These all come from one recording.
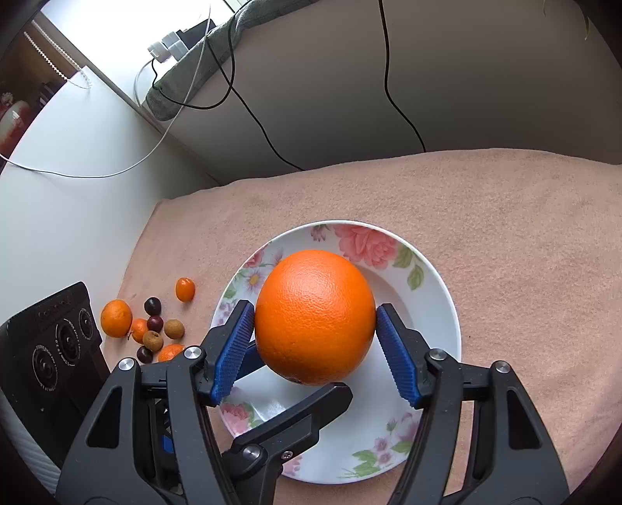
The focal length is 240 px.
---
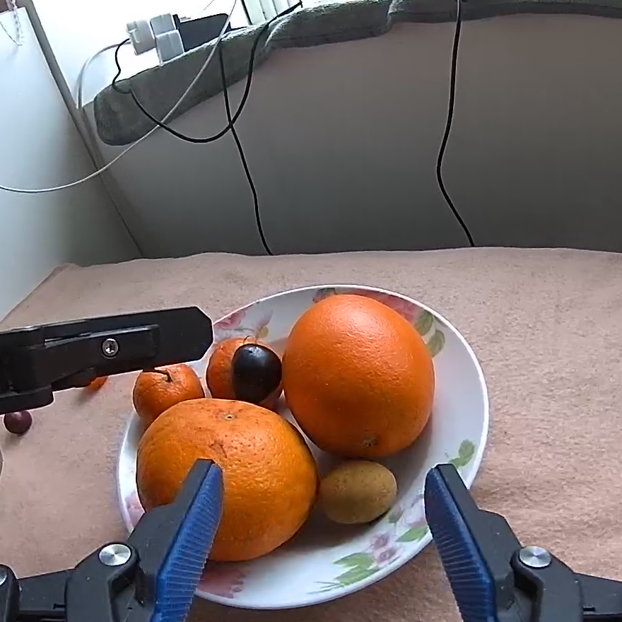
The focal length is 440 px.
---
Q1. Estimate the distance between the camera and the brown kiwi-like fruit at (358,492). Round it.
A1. Around 16 centimeters.

